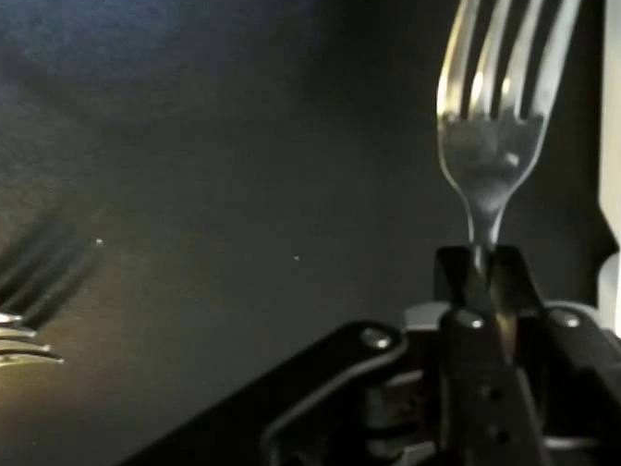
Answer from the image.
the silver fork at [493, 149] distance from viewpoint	152 millimeters
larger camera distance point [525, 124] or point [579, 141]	Point [579, 141]
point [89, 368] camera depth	237 millimeters
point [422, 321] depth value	138 millimeters
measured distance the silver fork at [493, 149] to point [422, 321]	44 millimeters
